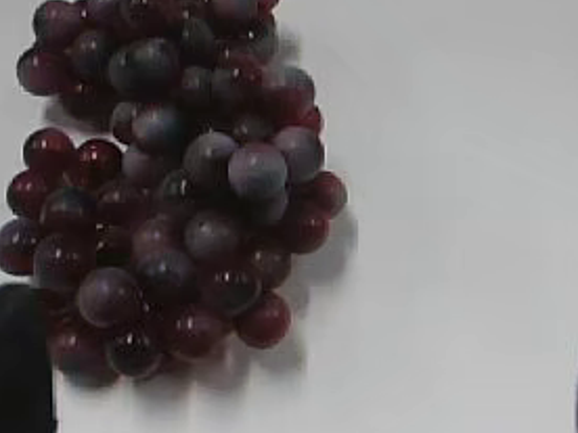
Are the camera and point [566, 295] separated by more than 20 cm? Yes
Could you figure out which of point [384, 419] and point [93, 132] is farther away? Use a full sentence. Between point [384, 419] and point [93, 132], the greater distance from the camera belongs to point [93, 132].
How far is point [543, 254] from where the picture was taken, in cm? Use a full sentence. The depth of point [543, 254] is 39.0 cm.
Depth reading at point [116, 427], in cm? Use a full sentence. From the viewpoint of this photo, point [116, 427] is 35.5 cm away.
What's the distance from my viewpoint to point [174, 425], in cm? Use a full sentence. In this image, the depth of point [174, 425] is roughly 35.4 cm.
Distance from point [93, 132] to point [543, 254], in cm? Use a full sentence. The estimated distance from point [93, 132] to point [543, 254] is 18.6 cm.
camera to point [505, 429] distance pls
In cm, please. Use a full sentence. The distance between the lens and point [505, 429] is 35.3 cm.
